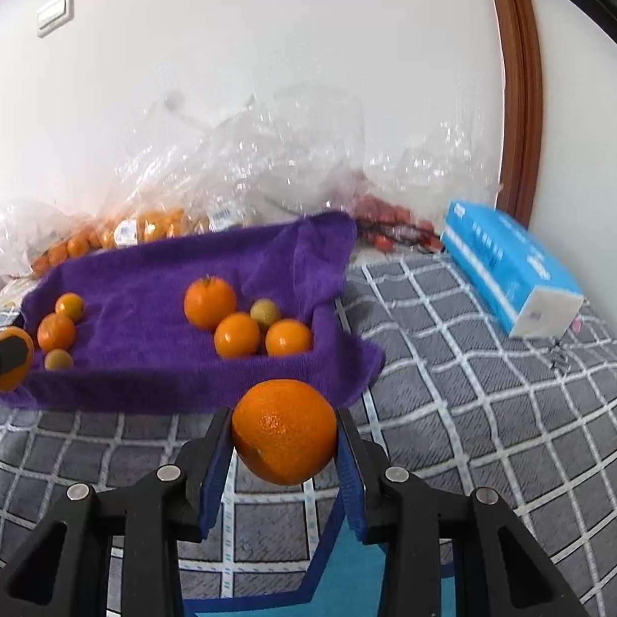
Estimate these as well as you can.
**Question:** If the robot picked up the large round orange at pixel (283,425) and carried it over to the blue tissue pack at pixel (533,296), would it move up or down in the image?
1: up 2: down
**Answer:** 1

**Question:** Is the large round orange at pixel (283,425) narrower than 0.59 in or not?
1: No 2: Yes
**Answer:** 1

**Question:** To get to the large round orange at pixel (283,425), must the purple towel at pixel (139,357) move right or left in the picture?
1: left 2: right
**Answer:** 2

